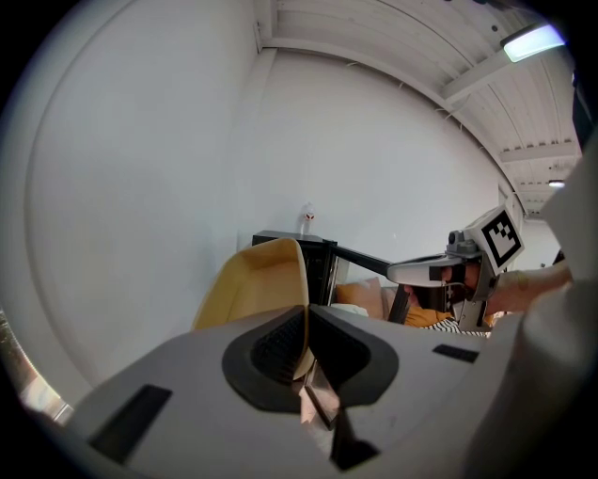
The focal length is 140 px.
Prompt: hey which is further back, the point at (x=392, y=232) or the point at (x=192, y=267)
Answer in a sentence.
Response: Comparing how far the point at (x=392, y=232) and the point at (x=192, y=267) are from the camera, the farther is the point at (x=392, y=232).

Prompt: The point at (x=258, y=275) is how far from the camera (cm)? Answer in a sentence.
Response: Relative to the camera, the point at (x=258, y=275) sits at a depth of 19.8 centimeters.

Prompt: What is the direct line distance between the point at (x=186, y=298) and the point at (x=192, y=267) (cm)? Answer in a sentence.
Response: The vector from the point at (x=186, y=298) to the point at (x=192, y=267) has a length of 16.2 centimeters.

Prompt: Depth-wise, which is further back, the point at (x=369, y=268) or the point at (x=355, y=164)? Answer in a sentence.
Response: Of the point at (x=369, y=268) and the point at (x=355, y=164), the more distant from the viewpoint is the point at (x=355, y=164).

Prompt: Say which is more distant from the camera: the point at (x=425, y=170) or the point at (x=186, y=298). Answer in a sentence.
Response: As for the point at (x=425, y=170) and the point at (x=186, y=298), the farther away is the point at (x=425, y=170).

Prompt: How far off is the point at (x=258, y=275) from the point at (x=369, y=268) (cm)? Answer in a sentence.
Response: The point at (x=258, y=275) lies at a distance from the point at (x=369, y=268) of about 36.9 centimeters.

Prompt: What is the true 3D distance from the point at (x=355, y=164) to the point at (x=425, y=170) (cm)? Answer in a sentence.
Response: Between the point at (x=355, y=164) and the point at (x=425, y=170), the distance is 77.4 centimeters.

